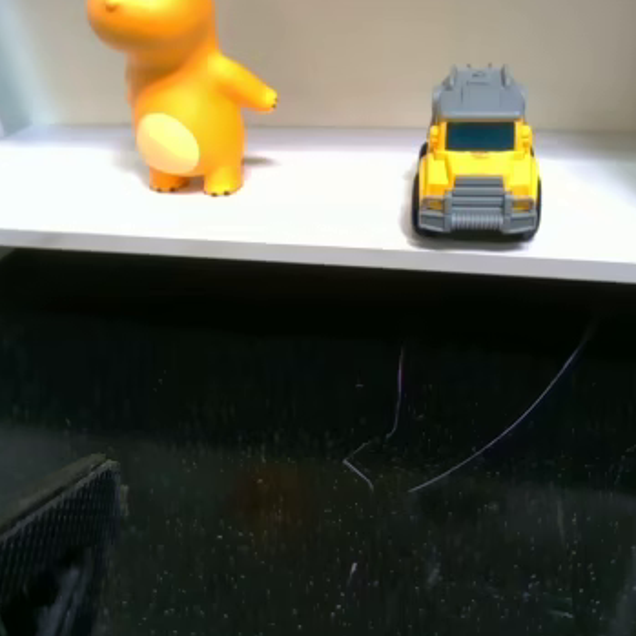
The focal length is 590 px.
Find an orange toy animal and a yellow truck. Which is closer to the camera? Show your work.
Orange toy animal: at (190, 88), depth ~ 32.6 cm
Yellow truck: at (478, 179), depth ~ 26.9 cm
Depths: 26.9 < 32.6
Closer: yellow truck
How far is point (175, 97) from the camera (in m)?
0.33
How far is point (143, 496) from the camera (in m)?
0.29
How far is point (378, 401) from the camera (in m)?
0.34
